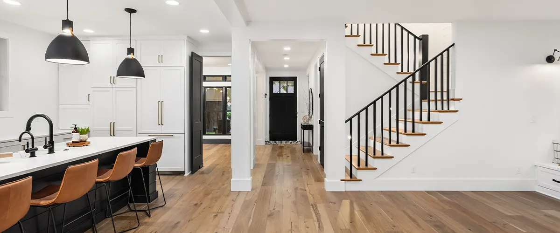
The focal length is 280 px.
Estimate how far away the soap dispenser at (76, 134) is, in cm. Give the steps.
Edges: (75, 124), (75, 143)
Actual span ≈ 19.6 cm
Span in pixels = 143 − 124 = 19 px
Depth = focal length × actual span ÷ span in pixels = 280 × 19.6 ÷ 19 = 288.8 cm
